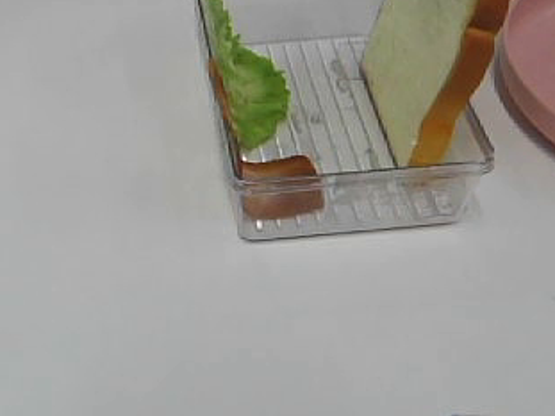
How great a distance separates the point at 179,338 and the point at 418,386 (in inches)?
4.56

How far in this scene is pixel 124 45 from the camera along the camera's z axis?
0.590 meters

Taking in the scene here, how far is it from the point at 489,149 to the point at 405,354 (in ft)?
0.372

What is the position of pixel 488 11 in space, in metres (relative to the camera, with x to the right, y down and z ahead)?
(0.098, -0.093, 0.443)

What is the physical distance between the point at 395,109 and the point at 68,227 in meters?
0.199

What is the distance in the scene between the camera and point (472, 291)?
0.467 metres

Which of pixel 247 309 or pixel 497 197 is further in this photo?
pixel 497 197

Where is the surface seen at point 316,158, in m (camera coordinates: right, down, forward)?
(0.023, -0.029, 0.528)

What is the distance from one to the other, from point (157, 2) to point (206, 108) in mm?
117

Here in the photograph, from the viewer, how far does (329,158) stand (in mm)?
529

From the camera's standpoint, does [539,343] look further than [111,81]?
No

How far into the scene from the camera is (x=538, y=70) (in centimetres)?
58.3

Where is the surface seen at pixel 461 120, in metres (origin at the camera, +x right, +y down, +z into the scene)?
(0.098, -0.047, 0.496)

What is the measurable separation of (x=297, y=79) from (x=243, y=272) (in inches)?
6.49

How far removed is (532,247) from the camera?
49.2cm

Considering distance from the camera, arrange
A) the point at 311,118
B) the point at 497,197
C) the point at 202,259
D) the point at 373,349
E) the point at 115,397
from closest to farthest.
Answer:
the point at 115,397 → the point at 373,349 → the point at 202,259 → the point at 497,197 → the point at 311,118

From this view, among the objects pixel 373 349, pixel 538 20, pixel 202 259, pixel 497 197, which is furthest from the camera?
pixel 538 20

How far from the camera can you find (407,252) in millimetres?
482

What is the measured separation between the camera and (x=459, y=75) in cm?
46.2

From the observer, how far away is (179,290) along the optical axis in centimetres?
45.2

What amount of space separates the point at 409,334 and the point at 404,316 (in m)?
0.011

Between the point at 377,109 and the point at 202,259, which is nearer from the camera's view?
the point at 202,259

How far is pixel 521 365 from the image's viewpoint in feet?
1.438
